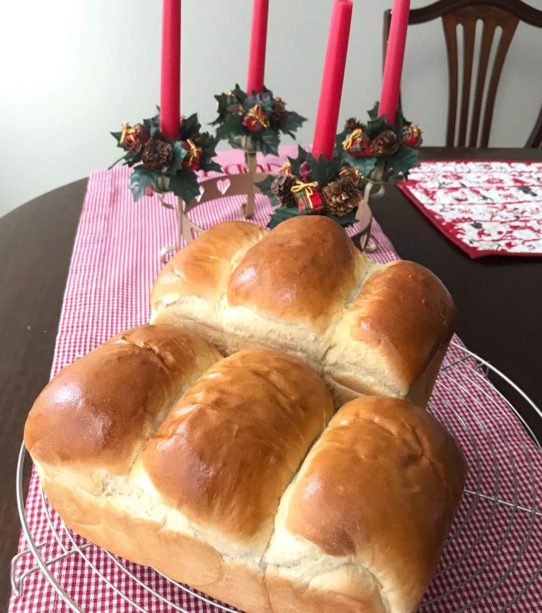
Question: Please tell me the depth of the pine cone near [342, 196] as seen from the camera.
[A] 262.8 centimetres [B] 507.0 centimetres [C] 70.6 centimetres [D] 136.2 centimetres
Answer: C

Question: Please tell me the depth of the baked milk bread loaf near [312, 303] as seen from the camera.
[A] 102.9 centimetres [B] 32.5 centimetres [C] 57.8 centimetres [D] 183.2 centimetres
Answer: C

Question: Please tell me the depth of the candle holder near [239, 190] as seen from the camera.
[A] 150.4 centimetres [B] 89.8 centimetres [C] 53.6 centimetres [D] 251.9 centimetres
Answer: B

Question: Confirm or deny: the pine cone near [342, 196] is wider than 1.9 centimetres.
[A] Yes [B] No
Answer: A

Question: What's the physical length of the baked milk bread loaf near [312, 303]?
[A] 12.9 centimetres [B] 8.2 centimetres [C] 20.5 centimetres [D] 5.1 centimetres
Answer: C

